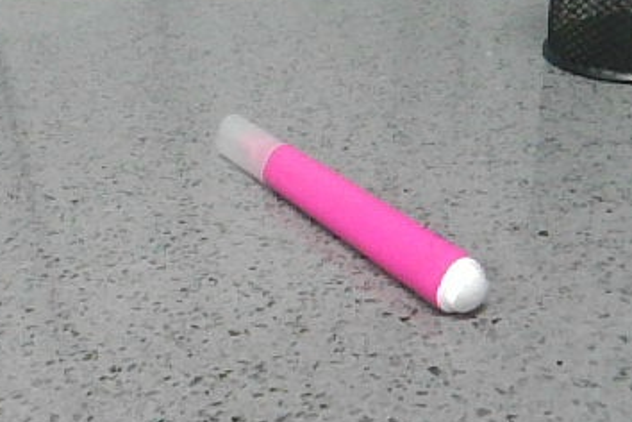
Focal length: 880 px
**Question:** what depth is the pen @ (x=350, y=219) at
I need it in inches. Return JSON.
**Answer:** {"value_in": 10.1}

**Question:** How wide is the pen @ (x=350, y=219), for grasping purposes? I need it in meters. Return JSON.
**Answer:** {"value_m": 0.016}

